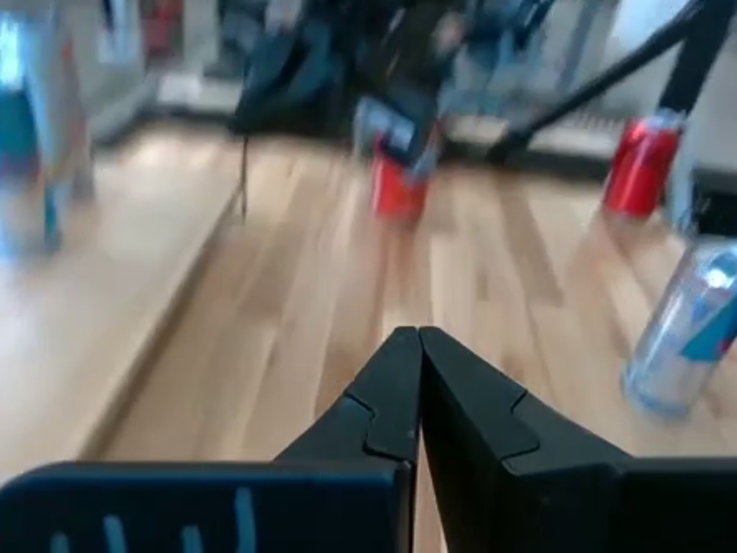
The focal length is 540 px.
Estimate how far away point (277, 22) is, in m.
0.36
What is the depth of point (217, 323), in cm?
45.0
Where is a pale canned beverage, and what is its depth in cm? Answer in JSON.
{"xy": [719, 285], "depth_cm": 34.0}
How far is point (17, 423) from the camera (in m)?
0.30
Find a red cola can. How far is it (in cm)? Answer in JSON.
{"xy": [650, 144], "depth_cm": 62.5}
